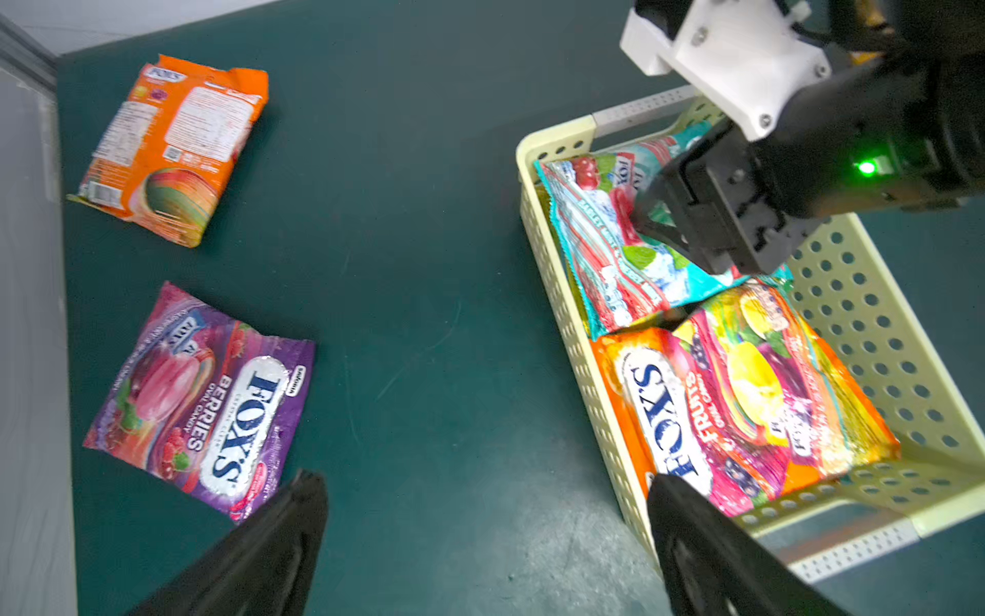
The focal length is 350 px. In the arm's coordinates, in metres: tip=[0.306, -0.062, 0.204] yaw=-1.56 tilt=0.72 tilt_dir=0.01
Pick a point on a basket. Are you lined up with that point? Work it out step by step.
Basket: pixel (894, 377)
Where the gripper would land if lowered straight down: (488, 426)
Offset right in the image ≈ 0.272 m
Offset up in the image ≈ 0.033 m
Image right, in the arm's axes = (cos(yaw), sin(yaw)) = (cos(-1.56), sin(-1.56)) = (0.011, -1.000)
Image up, in the arm's axes = (-sin(yaw), cos(yaw)) = (1.000, 0.011)
Move = offset right · image right + offset up · image up = 0.272 · (0.011, -1.000) + 0.033 · (1.000, 0.011) = (0.036, -0.272) m
Target = tip + move = (0.306, -0.062) + (0.036, -0.272) = (0.342, -0.334) m
Length of the move = √(0.036² + (-0.272)²) = 0.274 m
Lined up (within 0.02 m)? 0.274 ≥ 0.02, so no
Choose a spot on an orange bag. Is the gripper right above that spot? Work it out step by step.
Orange bag: pixel (165, 155)
Where the gripper would land if lowered straight down: (488, 426)
Offset right in the image ≈ -0.294 m
Offset up in the image ≈ 0.223 m
Image right, in the arm's axes = (cos(yaw), sin(yaw)) = (cos(-1.56), sin(-1.56)) = (0.011, -1.000)
Image up, in the arm's axes = (-sin(yaw), cos(yaw)) = (1.000, 0.011)
Move = offset right · image right + offset up · image up = -0.294 · (0.011, -1.000) + 0.223 · (1.000, 0.011) = (0.220, 0.296) m
Target = tip + move = (0.306, -0.062) + (0.220, 0.296) = (0.526, 0.234) m
Length of the move = √(0.220² + 0.296²) = 0.369 m
Lined up (within 0.02 m)? 0.369 ≥ 0.02, so no
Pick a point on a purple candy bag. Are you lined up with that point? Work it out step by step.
Purple candy bag: pixel (200, 414)
Where the gripper would land if lowered straight down: (488, 426)
Offset right in the image ≈ -0.214 m
Offset up in the image ≈ 0.011 m
Image right, in the arm's axes = (cos(yaw), sin(yaw)) = (cos(-1.56), sin(-1.56)) = (0.011, -1.000)
Image up, in the arm's axes = (-sin(yaw), cos(yaw)) = (1.000, 0.011)
Move = offset right · image right + offset up · image up = -0.214 · (0.011, -1.000) + 0.011 · (1.000, 0.011) = (0.009, 0.214) m
Target = tip + move = (0.306, -0.062) + (0.009, 0.214) = (0.315, 0.152) m
Length of the move = √(0.009² + 0.214²) = 0.214 m
Lined up (within 0.02 m)? 0.214 ≥ 0.02, so no
